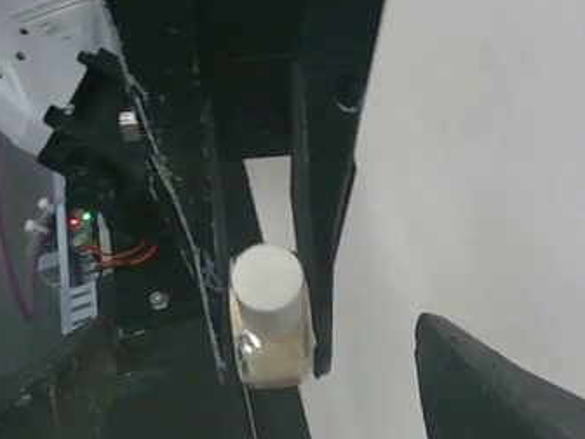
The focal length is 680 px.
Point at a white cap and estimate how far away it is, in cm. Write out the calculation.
Location: (267, 276)
Opposite edges: (235, 300), (304, 282)
Apparent size = sqrt((304 - 235)**2 + (300 - 282)**2) = 71 px
Physical size ~ 1.5 cm
Depth = focal length * physical size / apparent size = 680 * 1.5 / 71 = 14.4 cm
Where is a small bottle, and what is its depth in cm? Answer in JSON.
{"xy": [272, 328], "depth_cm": 15.7}
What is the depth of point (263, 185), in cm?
54.5
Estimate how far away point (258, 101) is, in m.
0.209
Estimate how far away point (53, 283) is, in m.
0.542
